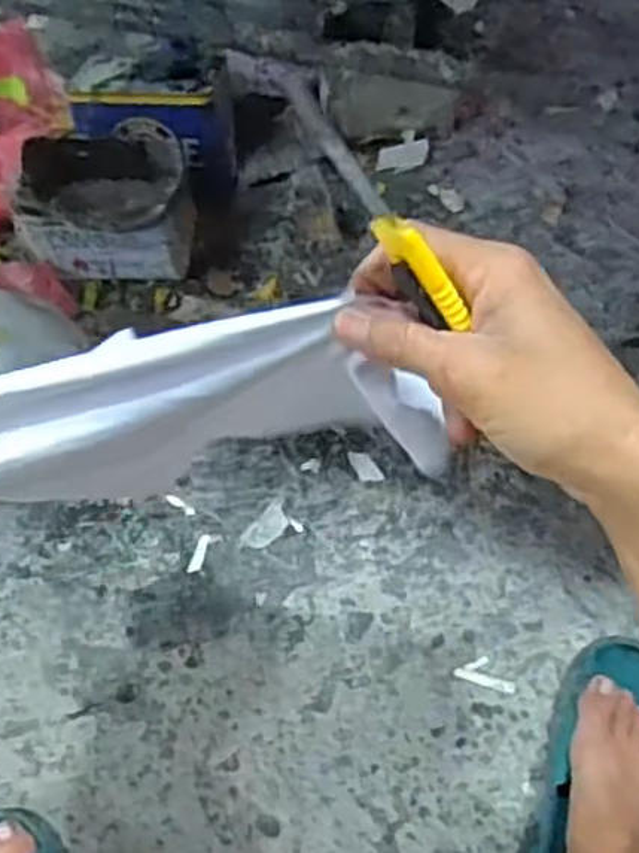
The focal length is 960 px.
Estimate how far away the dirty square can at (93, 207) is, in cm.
105.6
